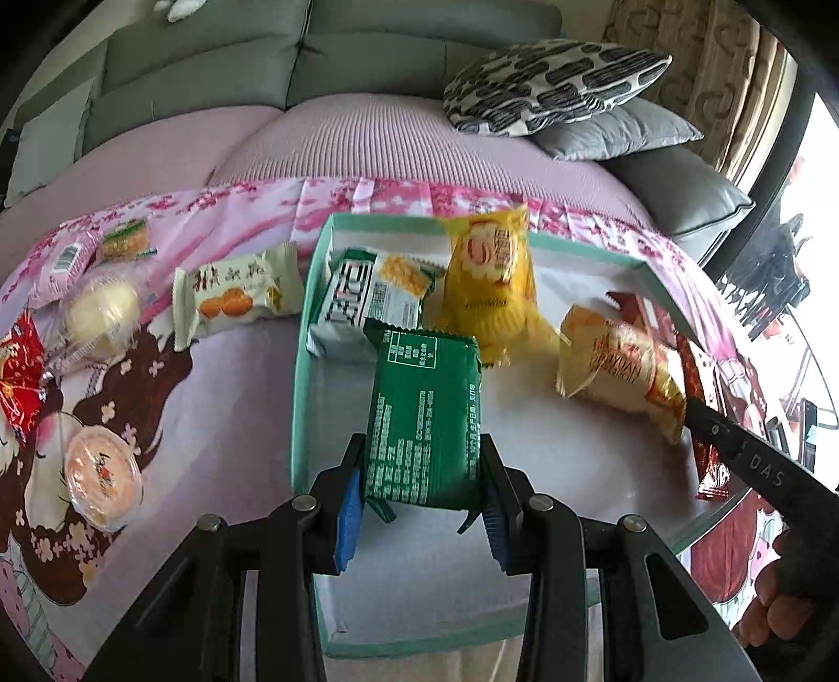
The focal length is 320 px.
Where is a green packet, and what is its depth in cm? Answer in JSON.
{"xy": [423, 427], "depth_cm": 10.6}
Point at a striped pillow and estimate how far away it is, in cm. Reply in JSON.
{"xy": [528, 93], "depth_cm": 35.4}
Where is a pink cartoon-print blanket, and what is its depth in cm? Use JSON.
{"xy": [193, 477], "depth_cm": 11.5}
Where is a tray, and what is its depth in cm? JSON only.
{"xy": [420, 586], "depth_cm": 10.7}
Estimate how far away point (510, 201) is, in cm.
31.3
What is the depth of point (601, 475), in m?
0.146
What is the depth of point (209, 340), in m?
0.156
